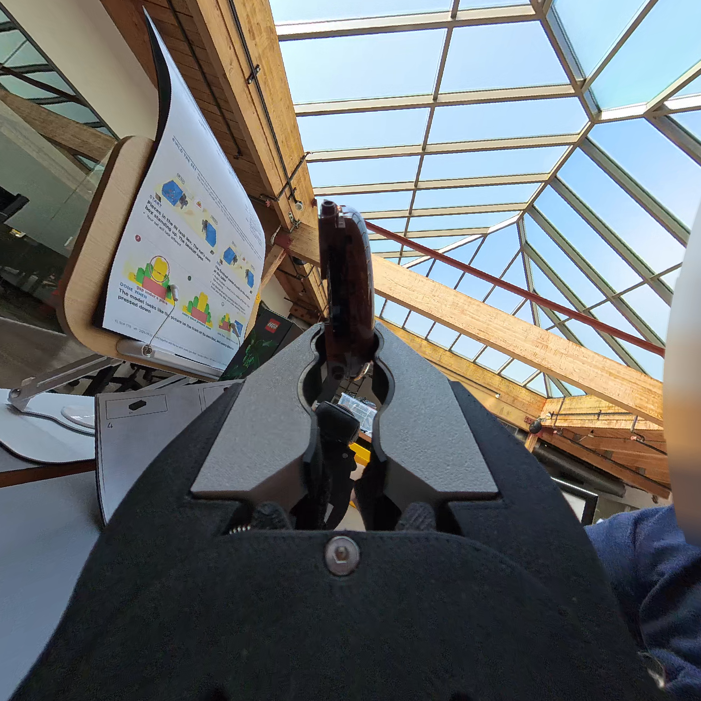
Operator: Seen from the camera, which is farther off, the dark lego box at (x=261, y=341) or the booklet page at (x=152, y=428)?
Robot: The dark lego box is deeper.
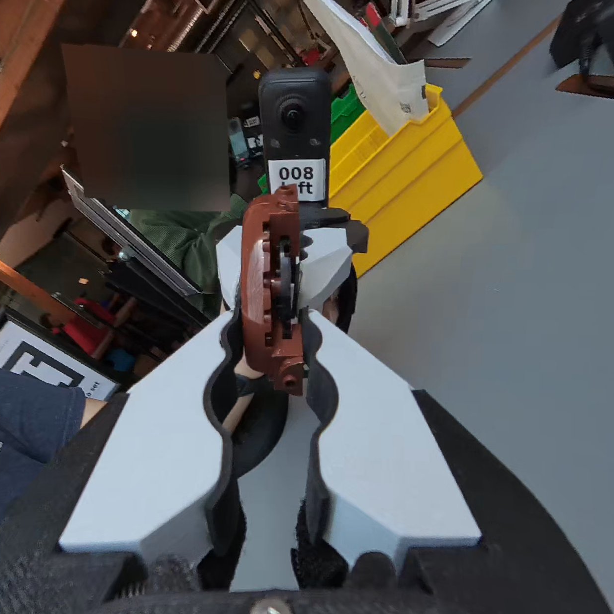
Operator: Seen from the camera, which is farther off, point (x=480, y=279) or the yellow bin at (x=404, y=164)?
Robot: The yellow bin at (x=404, y=164) is deeper.
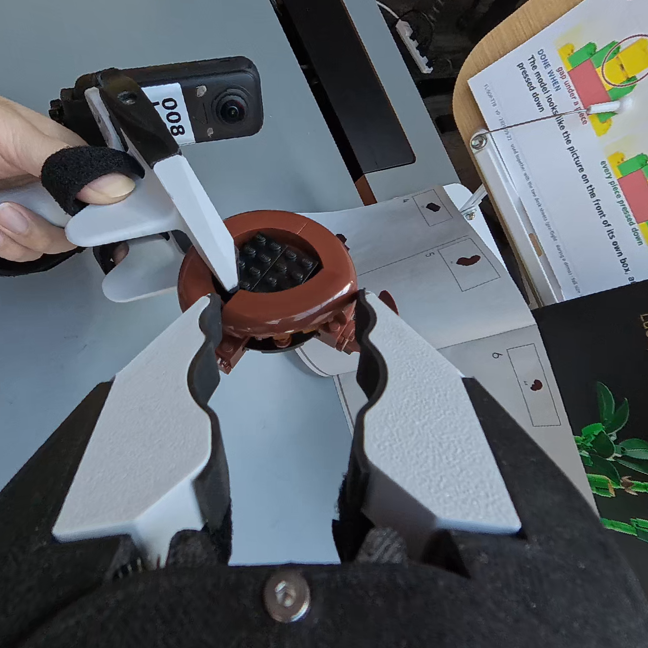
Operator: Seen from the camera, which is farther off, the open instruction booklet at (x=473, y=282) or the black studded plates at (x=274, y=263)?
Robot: The open instruction booklet is deeper.
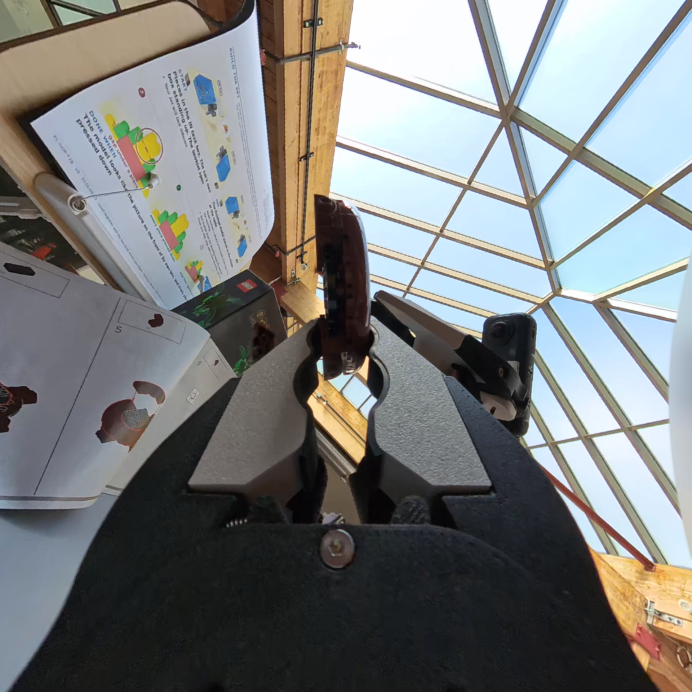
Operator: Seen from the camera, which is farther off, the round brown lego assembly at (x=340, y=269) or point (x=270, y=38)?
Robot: Point (x=270, y=38) is deeper.
